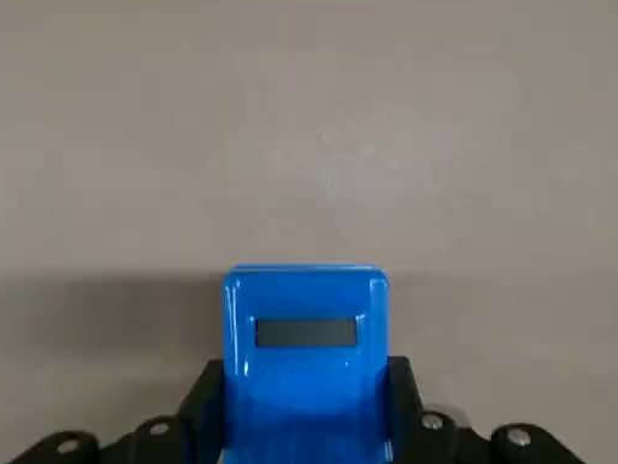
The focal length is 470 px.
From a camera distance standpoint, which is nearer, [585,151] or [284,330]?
[284,330]

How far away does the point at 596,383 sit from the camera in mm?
210

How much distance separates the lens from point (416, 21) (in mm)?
205

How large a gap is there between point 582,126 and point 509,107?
1.45 inches

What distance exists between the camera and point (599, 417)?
21.0 centimetres

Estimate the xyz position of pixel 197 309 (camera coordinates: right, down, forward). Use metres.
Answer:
(-0.046, 0.032, 0.200)

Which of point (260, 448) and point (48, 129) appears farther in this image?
point (48, 129)

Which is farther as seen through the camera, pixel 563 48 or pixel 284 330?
pixel 563 48

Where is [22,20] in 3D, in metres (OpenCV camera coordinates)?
(-0.117, -0.087, 0.196)

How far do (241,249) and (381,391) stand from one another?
87 millimetres

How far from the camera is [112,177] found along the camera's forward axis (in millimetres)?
198

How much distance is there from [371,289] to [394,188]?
0.244 ft

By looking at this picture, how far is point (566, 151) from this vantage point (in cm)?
20.9

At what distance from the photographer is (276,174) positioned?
0.661 ft

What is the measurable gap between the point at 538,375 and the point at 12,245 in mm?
230

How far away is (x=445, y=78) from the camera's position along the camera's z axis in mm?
206

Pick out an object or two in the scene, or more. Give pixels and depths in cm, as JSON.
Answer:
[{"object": "blue eraser", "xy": [305, 368], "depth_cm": 14.2}]

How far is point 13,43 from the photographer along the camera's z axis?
0.195 meters
